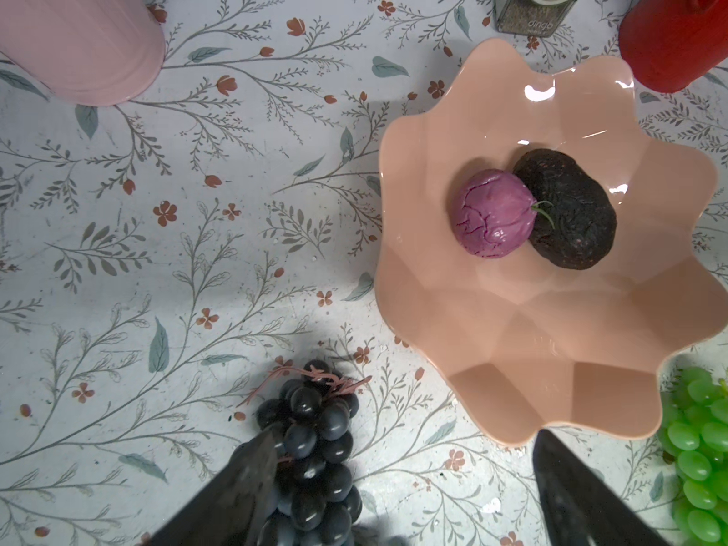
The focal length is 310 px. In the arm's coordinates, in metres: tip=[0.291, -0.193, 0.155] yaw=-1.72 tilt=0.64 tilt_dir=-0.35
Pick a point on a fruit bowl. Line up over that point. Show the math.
Fruit bowl: pixel (549, 344)
Spot straight below the gripper: (371, 376)
Gap right in the picture ≈ 0.135 m
Gap up in the picture ≈ 0.021 m
Picture right, in the arm's axes = (cos(yaw), sin(yaw)) = (cos(-1.72), sin(-1.72)) = (-0.149, -0.989)
Picture up, in the arm's axes = (-sin(yaw), cos(yaw)) = (0.989, -0.149)
Move = gap right · picture right + gap up · picture up = 0.135 · (-0.149, -0.989) + 0.021 · (0.989, -0.149) = (0.001, -0.137) m
Goal = tip + move = (0.291, -0.193) + (0.001, -0.137) = (0.292, -0.330) m
Distance to move = √(0.001² + (-0.137)²) = 0.137 m
Lined up before moving (within 0.02 m)? 0.137 ≥ 0.02, so no
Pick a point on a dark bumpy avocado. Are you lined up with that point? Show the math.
Dark bumpy avocado: pixel (576, 243)
Spot straight below the gripper: (371, 376)
Gap right in the picture ≈ 0.136 m
Gap up in the picture ≈ 0.086 m
Picture right, in the arm's axes = (cos(yaw), sin(yaw)) = (cos(-1.72), sin(-1.72)) = (-0.149, -0.989)
Picture up, in the arm's axes = (-sin(yaw), cos(yaw)) = (0.989, -0.149)
Move = gap right · picture right + gap up · picture up = 0.136 · (-0.149, -0.989) + 0.086 · (0.989, -0.149) = (0.065, -0.147) m
Goal = tip + move = (0.291, -0.193) + (0.065, -0.147) = (0.356, -0.340) m
Distance to move = √(0.065² + (-0.147)²) = 0.161 m
Lined up (within 0.02 m)? 0.161 ≥ 0.02, so no
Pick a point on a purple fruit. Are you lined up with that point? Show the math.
Purple fruit: pixel (491, 209)
Spot straight below the gripper: (371, 376)
Gap right in the picture ≈ 0.073 m
Gap up in the picture ≈ 0.105 m
Picture right, in the arm's axes = (cos(yaw), sin(yaw)) = (cos(-1.72), sin(-1.72)) = (-0.149, -0.989)
Picture up, in the arm's axes = (-sin(yaw), cos(yaw)) = (0.989, -0.149)
Move = gap right · picture right + gap up · picture up = 0.073 · (-0.149, -0.989) + 0.105 · (0.989, -0.149) = (0.093, -0.088) m
Goal = tip + move = (0.291, -0.193) + (0.093, -0.088) = (0.384, -0.281) m
Distance to move = √(0.093² + (-0.088)²) = 0.128 m
Lined up (within 0.02 m)? 0.128 ≥ 0.02, so no
